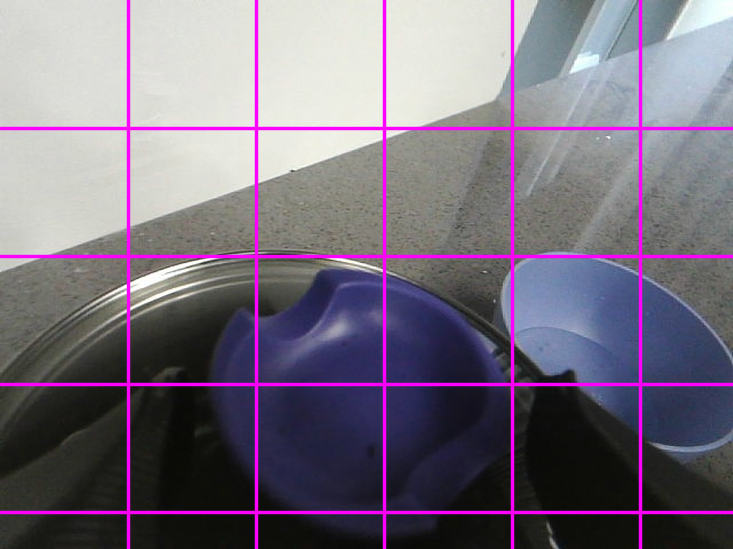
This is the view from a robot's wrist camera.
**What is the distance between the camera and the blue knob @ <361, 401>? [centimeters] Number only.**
11.9

